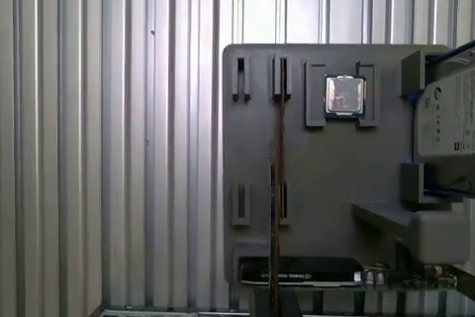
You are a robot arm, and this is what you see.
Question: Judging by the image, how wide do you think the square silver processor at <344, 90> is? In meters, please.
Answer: 0.033 m.

